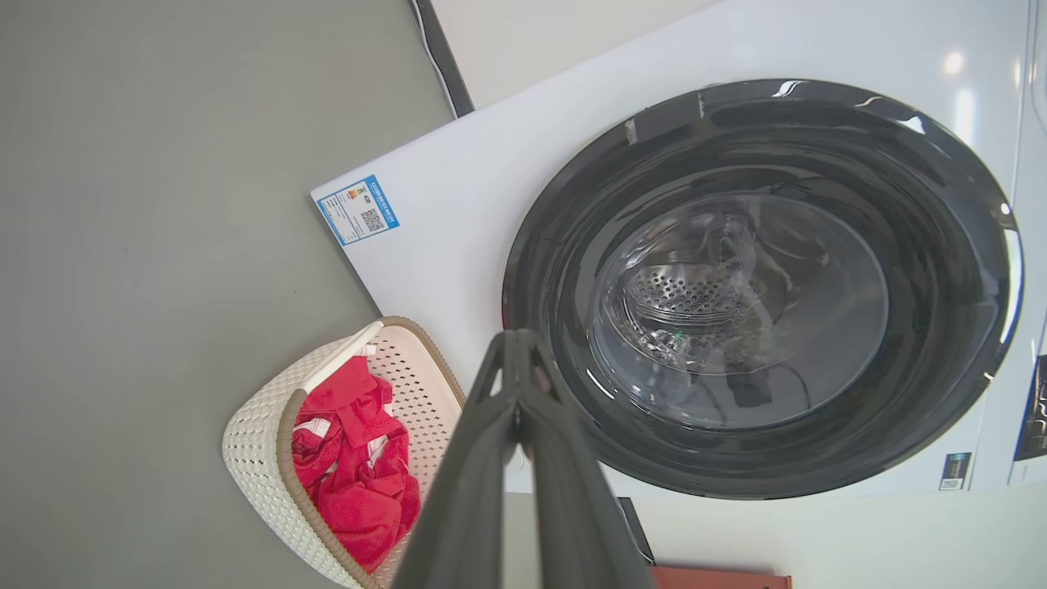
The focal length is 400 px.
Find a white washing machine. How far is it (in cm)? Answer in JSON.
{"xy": [743, 207], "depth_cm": 38.7}
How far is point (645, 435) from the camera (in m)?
0.531
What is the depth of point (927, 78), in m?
0.294
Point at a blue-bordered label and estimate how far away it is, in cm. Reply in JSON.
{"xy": [357, 211], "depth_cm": 50.4}
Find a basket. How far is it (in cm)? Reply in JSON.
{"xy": [405, 362], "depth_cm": 52.0}
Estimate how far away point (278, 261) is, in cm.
47.9
